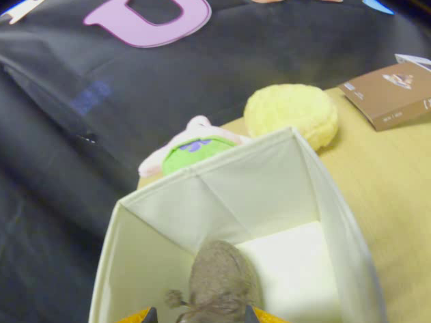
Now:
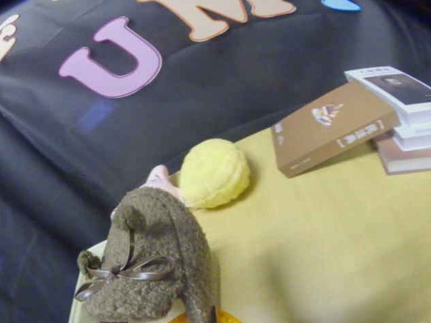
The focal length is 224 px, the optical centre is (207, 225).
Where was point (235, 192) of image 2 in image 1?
[328, 138]
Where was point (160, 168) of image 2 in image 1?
[201, 118]
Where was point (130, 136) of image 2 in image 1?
[158, 87]
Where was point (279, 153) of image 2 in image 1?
[362, 107]
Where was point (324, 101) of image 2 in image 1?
[389, 71]
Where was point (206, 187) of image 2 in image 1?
[303, 123]
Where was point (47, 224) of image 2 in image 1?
[38, 194]
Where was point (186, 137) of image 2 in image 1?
[227, 93]
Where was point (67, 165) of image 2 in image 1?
[71, 123]
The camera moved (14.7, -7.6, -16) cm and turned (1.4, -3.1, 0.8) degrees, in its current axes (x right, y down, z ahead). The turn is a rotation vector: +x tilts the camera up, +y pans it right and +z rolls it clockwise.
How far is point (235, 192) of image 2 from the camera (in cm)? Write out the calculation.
Same point in image 1: (328, 138)
Lens distortion: too large to triangulate
Estimated depth ≈ 44.1 cm
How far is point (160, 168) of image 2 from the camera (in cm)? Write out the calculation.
Same point in image 1: (201, 118)
Lens distortion: too large to triangulate
Estimated depth ≈ 62.5 cm
